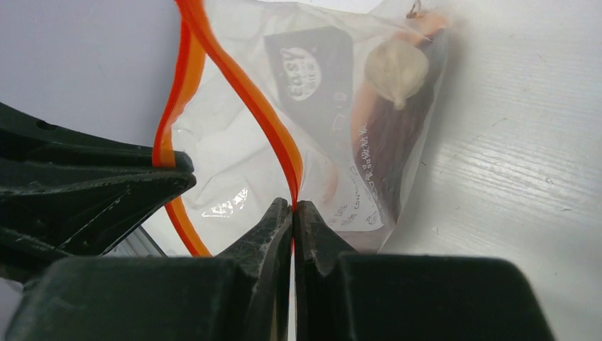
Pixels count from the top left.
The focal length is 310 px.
What is the true 3D distance from the point at (345, 249) to the point at (302, 120) in centimeters?
30.2 cm
How far is the point at (529, 113) from where the picture was taken in centimeters?
24.3 cm
Estimate the distance between the camera and the point at (551, 170). (in centimeters)
23.0 cm
I'd like the distance from the camera to the point at (449, 220). (in centimeters)
26.9 cm
